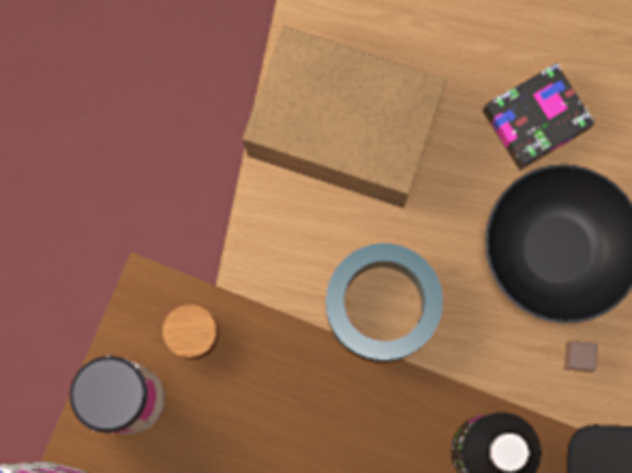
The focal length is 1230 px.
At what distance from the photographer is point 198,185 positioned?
6.395 ft

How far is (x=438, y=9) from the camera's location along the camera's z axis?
123.7cm

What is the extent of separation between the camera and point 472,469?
41.45 inches

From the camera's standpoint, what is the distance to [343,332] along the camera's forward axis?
3.723ft

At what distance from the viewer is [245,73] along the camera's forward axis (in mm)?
1979

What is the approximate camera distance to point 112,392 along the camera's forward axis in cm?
105.4

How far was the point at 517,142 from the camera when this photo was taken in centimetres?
118.5

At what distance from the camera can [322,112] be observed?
1145 mm

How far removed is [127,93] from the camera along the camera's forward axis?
1.975 m
